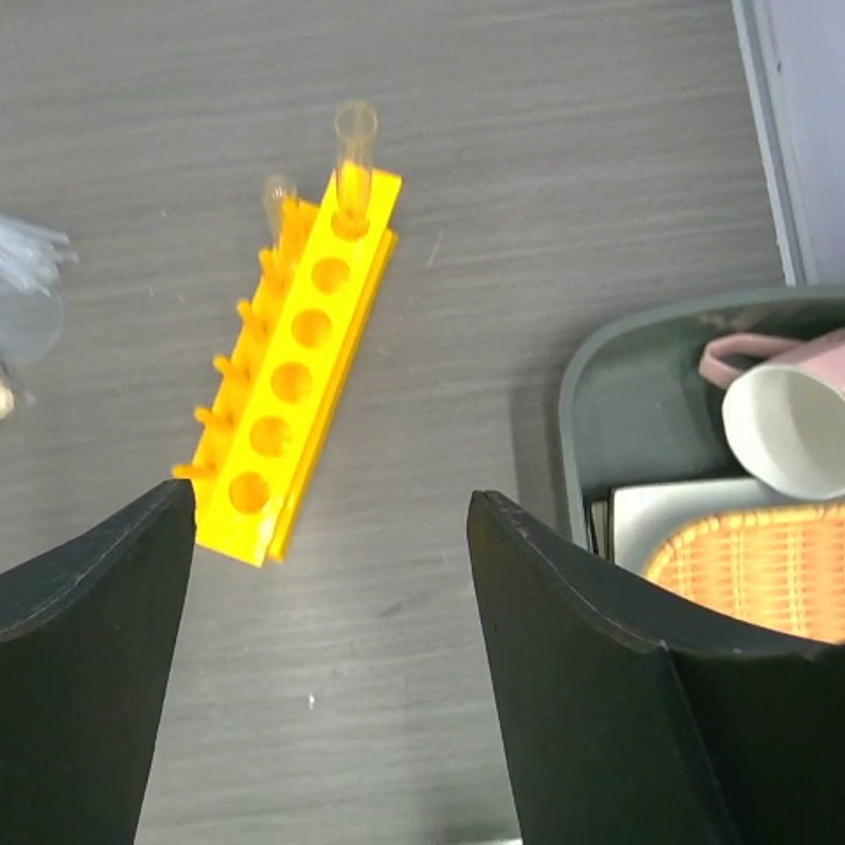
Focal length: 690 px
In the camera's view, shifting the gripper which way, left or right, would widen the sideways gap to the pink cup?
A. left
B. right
A
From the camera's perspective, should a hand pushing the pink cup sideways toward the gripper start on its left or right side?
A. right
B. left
A
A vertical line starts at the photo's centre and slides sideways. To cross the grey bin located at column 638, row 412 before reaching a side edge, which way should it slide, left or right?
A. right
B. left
A
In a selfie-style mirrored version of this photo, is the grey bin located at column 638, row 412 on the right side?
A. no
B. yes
A
